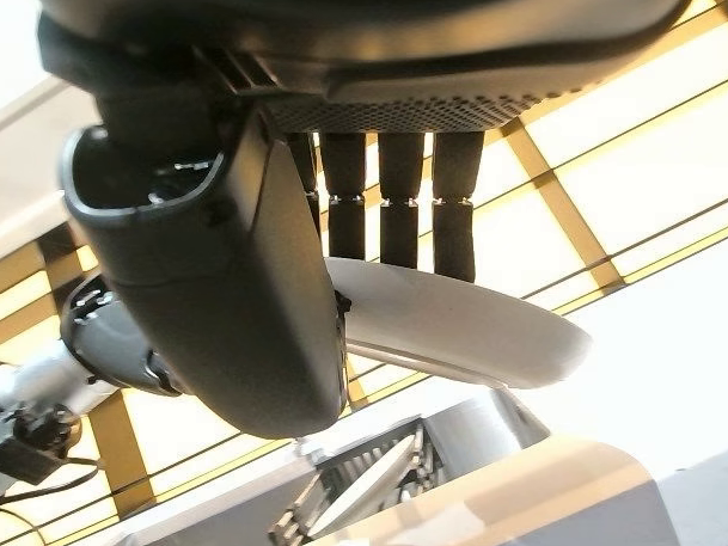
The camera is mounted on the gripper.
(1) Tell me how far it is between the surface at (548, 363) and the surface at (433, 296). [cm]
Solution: 5.0 cm
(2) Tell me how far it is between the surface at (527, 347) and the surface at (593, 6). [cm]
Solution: 9.4 cm
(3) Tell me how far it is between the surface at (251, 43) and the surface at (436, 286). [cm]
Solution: 7.8 cm
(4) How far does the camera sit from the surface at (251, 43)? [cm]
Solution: Looks like 4.4 cm.
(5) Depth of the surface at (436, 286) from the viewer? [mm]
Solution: Roughly 107 mm.
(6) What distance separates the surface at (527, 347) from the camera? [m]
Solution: Looks like 0.114 m.
